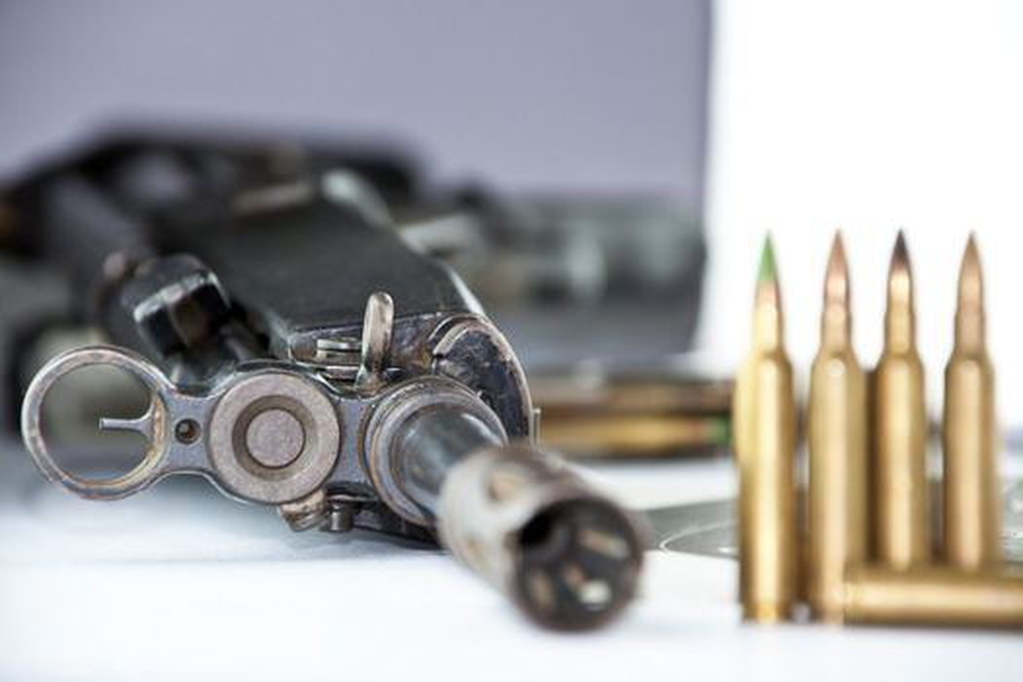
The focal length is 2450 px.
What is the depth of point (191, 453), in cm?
39.5
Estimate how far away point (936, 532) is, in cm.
39.0
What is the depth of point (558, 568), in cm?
34.9
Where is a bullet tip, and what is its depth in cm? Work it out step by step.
Position in the image: (971, 277)
Endpoints: (971, 234), (971, 306)
Apparent size = 306 - 234 = 72 px
Real size ≈ 1.1 cm
Distance = focal length * real size / apparent size = 2450 * 1.1 / 72 = 37.4 cm
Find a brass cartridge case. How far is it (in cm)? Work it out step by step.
Position in the image: (836, 451)
Endpoints: (833, 618), (836, 236)
Apparent size = sqrt((836 - 833)^2 + (618 - 236)^2) = 382 px
Real size ≈ 5.9 cm
Distance = focal length * real size / apparent size = 2450 * 5.9 / 382 = 37.8 cm
